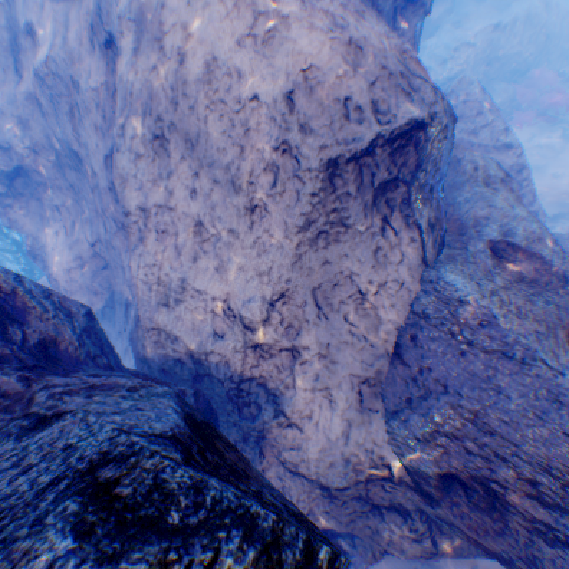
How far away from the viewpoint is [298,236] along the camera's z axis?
16.1ft

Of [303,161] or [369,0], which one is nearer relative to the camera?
[303,161]

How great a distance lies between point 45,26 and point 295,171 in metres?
6.13

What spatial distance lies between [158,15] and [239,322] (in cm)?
350

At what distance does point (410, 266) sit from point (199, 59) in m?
3.13

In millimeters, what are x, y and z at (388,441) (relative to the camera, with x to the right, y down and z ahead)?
(1029, 1594, 4738)

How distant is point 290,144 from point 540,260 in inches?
120

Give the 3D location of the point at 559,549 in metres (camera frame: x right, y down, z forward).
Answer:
(2.16, 2.11, 3.82)

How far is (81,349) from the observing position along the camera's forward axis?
4487 mm

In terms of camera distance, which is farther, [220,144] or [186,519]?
[220,144]

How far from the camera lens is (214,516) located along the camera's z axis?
5.22 ft

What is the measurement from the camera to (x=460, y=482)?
4340 millimetres

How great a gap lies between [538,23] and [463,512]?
20.5 meters

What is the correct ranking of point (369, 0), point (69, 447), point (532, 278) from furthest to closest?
point (369, 0), point (532, 278), point (69, 447)

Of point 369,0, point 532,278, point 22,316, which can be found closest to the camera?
point 22,316

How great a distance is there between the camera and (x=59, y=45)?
747cm

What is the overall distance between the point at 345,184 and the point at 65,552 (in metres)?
4.14

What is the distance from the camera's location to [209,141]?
4.93 m

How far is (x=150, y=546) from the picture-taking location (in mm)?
1455

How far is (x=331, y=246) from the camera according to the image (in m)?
4.94

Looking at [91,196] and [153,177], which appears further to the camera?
[91,196]

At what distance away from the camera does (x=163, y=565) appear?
1.43 m

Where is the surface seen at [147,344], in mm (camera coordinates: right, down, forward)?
(-1762, 758, 5699)
